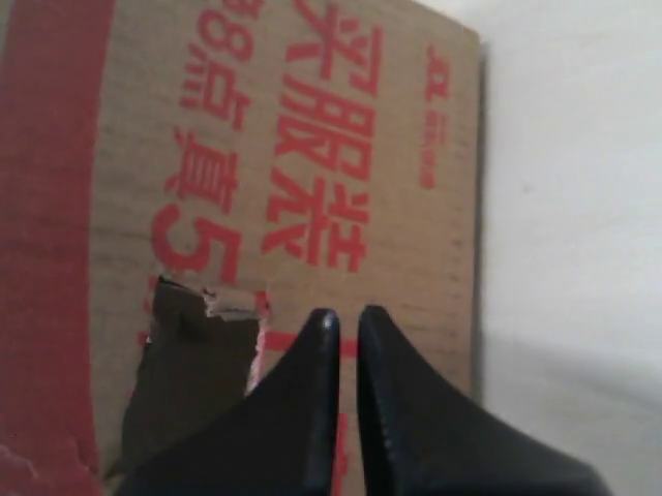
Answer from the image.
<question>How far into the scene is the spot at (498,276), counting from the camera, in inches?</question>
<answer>Around 7.5 in.</answer>
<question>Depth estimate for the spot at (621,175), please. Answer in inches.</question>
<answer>About 6.2 in.</answer>
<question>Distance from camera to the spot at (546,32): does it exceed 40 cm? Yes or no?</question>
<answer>No</answer>
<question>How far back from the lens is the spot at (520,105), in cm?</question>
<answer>Approximately 19.7 cm.</answer>
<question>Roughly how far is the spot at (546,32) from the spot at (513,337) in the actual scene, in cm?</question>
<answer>About 11.5 cm.</answer>
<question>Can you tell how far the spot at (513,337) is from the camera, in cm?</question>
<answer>Its depth is about 17.9 cm.</answer>
